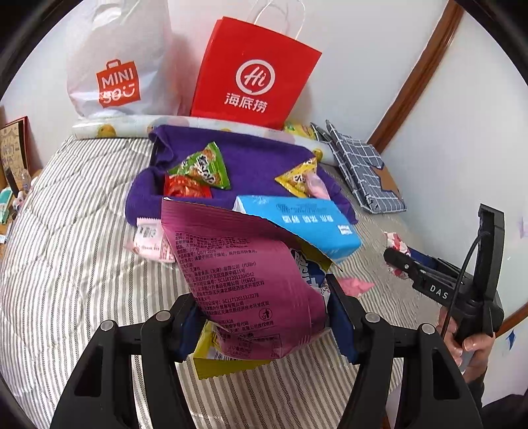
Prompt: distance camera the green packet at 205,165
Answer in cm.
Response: 26.2 cm

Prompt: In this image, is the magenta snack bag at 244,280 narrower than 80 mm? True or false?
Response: true

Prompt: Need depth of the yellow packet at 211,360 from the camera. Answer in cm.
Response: 9.1 cm

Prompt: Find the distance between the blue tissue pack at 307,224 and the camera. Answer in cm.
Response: 22.8 cm

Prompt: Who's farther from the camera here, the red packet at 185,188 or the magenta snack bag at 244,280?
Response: the red packet

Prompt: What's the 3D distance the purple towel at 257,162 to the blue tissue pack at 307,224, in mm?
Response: 218 mm

